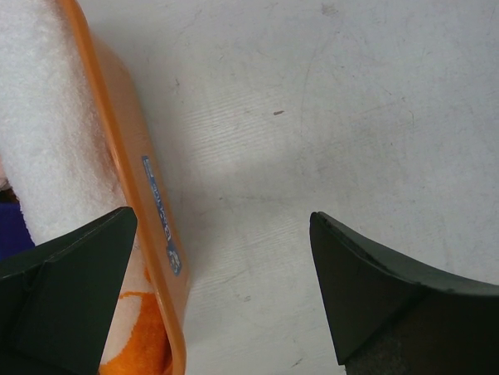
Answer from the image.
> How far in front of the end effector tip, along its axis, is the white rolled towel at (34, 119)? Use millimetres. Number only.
92
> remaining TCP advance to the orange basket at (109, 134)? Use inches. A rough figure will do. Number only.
3
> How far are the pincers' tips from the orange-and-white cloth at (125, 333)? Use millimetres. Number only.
183
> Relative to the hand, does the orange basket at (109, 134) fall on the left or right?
left
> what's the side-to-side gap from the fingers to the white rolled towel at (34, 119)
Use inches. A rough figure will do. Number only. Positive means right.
-5
